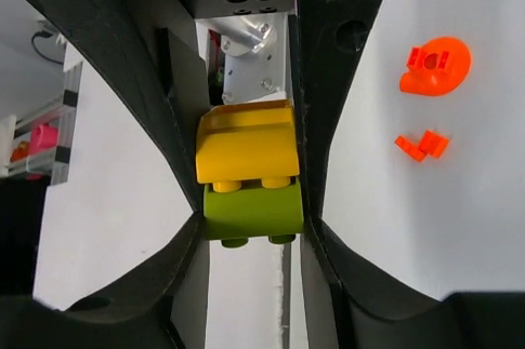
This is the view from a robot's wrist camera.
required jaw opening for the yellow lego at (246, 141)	3 centimetres
